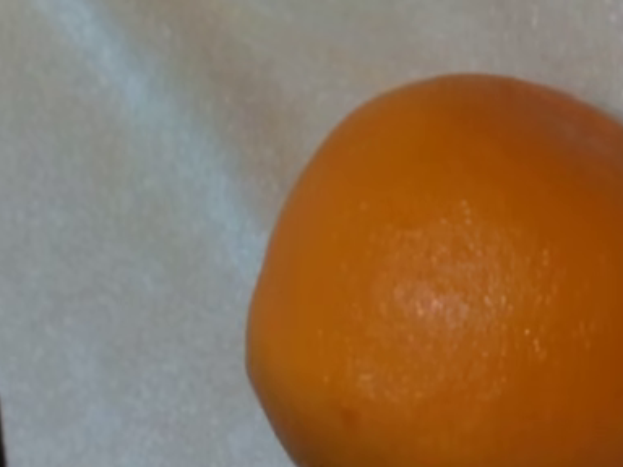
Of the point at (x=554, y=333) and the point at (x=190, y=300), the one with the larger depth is the point at (x=190, y=300).
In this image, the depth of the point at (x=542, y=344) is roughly 0.136 m.
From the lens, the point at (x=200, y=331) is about 0.218 m away.
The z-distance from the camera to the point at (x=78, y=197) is 0.210 m.
